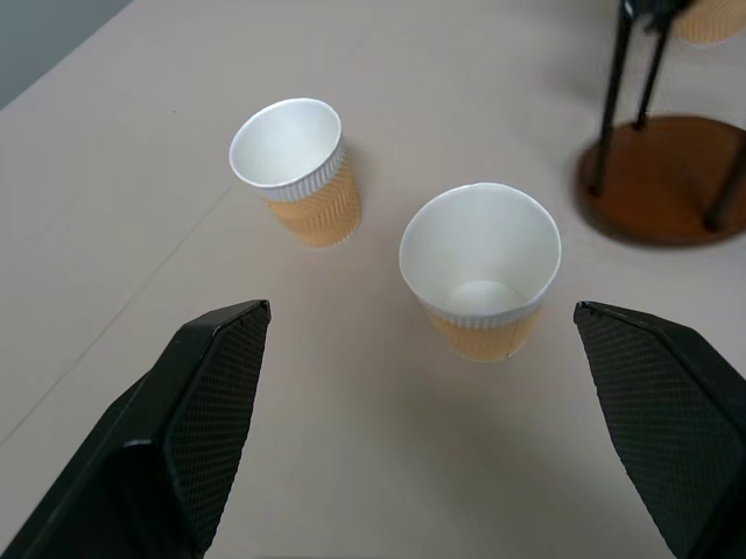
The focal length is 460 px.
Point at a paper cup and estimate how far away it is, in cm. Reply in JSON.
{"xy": [288, 148], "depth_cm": 31.0}
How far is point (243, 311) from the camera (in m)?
0.089
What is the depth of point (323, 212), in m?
0.287
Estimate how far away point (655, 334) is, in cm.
7.6
